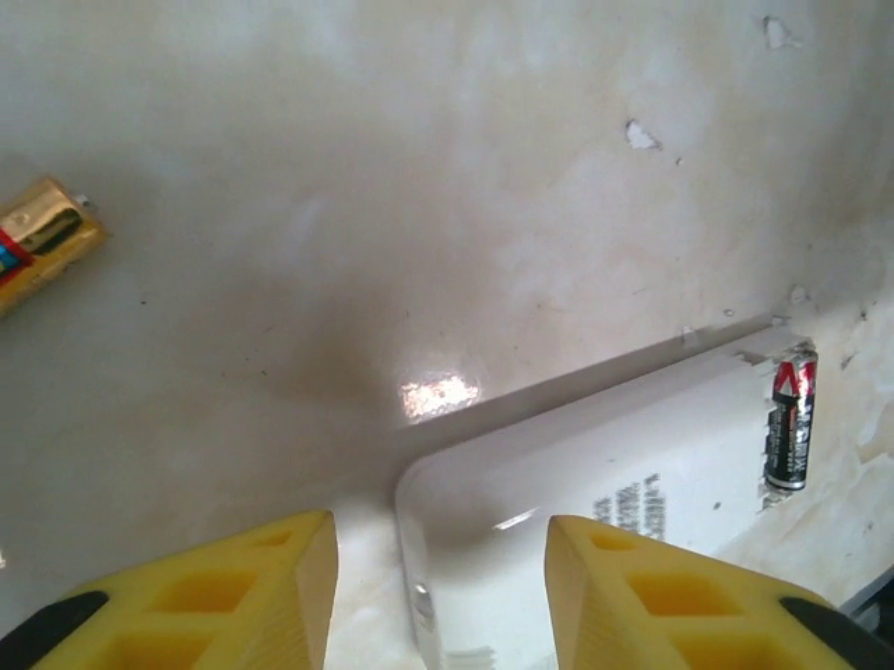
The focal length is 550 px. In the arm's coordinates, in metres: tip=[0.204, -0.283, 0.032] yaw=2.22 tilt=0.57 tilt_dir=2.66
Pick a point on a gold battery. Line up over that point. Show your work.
Gold battery: pixel (42, 242)
Going straight down, the gripper lands at: (420, 518)
Error right in the image ~ -0.051 m
Error up in the image ~ 0.051 m
Image right, in the arm's axes = (cos(yaw), sin(yaw)) = (cos(2.22), sin(2.22)) = (-0.605, 0.797)
Image up, in the arm's axes = (-sin(yaw), cos(yaw)) = (-0.797, -0.605)
Move = error right * image right + error up * image up = -0.051 * (-0.605, 0.797) + 0.051 * (-0.797, -0.605) = (-0.010, -0.072) m
New position = tip + move = (0.204, -0.283) + (-0.010, -0.072) = (0.194, -0.355) m
Length of the move = sqrt((-0.010)**2 + (-0.072)**2) = 0.073 m
Already lined up (within 0.02 m)? 0.073 >= 0.02, so no
